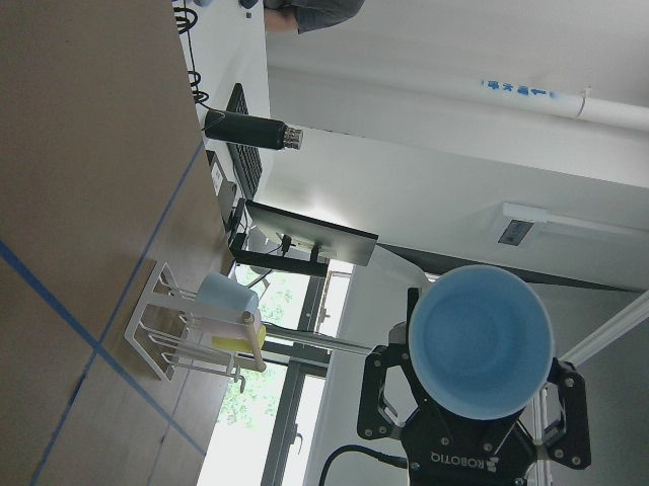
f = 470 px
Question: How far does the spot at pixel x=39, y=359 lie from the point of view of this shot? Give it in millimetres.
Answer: 480 millimetres

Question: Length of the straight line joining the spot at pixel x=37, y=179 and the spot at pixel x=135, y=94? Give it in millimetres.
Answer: 198 millimetres

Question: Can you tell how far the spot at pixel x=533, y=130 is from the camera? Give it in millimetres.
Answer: 2316 millimetres

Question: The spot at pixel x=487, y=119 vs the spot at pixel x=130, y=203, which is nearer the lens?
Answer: the spot at pixel x=130, y=203

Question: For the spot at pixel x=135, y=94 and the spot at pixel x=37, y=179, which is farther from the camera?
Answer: the spot at pixel x=135, y=94

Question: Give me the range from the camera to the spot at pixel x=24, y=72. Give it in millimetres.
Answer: 422 millimetres

